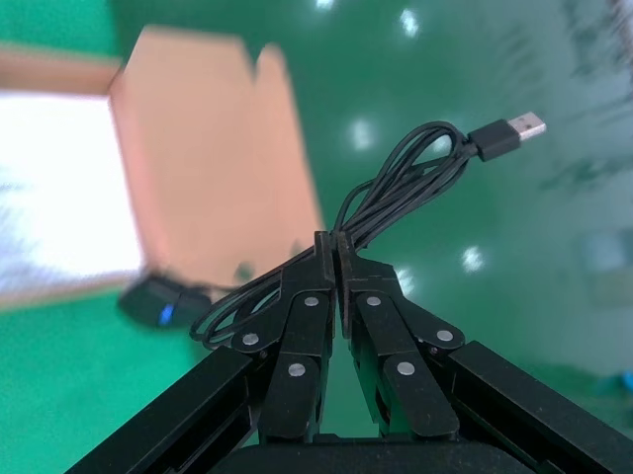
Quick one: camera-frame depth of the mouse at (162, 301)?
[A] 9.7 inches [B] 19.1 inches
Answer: B
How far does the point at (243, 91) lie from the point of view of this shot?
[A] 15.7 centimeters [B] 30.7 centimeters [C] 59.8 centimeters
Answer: C
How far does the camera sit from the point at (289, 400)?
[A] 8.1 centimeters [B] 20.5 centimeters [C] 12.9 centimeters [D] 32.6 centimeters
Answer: A
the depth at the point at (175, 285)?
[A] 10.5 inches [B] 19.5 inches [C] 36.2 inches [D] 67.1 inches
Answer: B
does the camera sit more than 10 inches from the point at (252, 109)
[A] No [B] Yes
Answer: B
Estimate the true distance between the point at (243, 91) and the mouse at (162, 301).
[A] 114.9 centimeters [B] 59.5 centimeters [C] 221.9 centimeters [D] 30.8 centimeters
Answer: D
